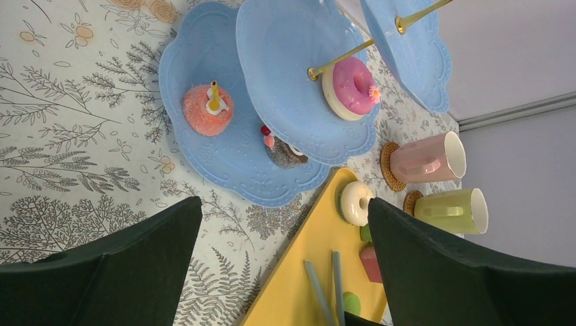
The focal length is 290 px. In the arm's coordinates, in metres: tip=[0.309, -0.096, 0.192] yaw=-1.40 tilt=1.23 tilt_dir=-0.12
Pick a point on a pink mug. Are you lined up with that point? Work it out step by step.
Pink mug: pixel (428, 161)
Spot straight below the gripper: (166, 221)
Error right in the picture ≈ 0.378 m
Error up in the picture ≈ 0.111 m
Picture right, in the arm's axes = (cos(yaw), sin(yaw)) = (cos(-1.40), sin(-1.40)) = (0.170, -0.985)
Picture up, in the arm's axes = (-sin(yaw), cos(yaw)) = (0.985, 0.170)
Move = error right · picture right + error up · picture up = 0.378 · (0.170, -0.985) + 0.111 · (0.985, 0.170) = (0.174, -0.353) m
Target = tip + move = (0.309, -0.096) + (0.174, -0.353) = (0.483, -0.449) m
Length of the move = √(0.174² + (-0.353)²) = 0.394 m
Lined up (within 0.02 m)? 0.394 ≥ 0.02, so no
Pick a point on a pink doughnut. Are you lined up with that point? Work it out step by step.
Pink doughnut: pixel (348, 85)
Spot straight below the gripper: (166, 221)
Error right in the picture ≈ 0.121 m
Error up in the picture ≈ 0.134 m
Picture right, in the arm's axes = (cos(yaw), sin(yaw)) = (cos(-1.40), sin(-1.40)) = (0.170, -0.985)
Picture up, in the arm's axes = (-sin(yaw), cos(yaw)) = (0.985, 0.170)
Move = error right · picture right + error up · picture up = 0.121 · (0.170, -0.985) + 0.134 · (0.985, 0.170) = (0.153, -0.096) m
Target = tip + move = (0.309, -0.096) + (0.153, -0.096) = (0.462, -0.192) m
Length of the move = √(0.153² + (-0.096)²) = 0.181 m
Lined up (within 0.02 m)? 0.181 ≥ 0.02, so no
